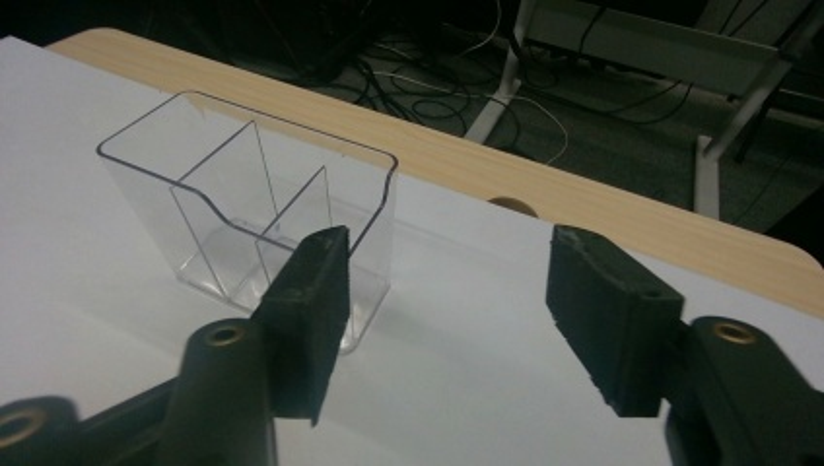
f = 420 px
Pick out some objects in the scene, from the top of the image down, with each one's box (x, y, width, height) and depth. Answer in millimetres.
1. black cable: [441, 54, 60, 31]; 1750 mm
2. black cable: [389, 66, 83, 47]; 1664 mm
3. black cable: [293, 80, 78, 25]; 1603 mm
4. clear plastic organizer: [97, 91, 301, 260]; 237 mm

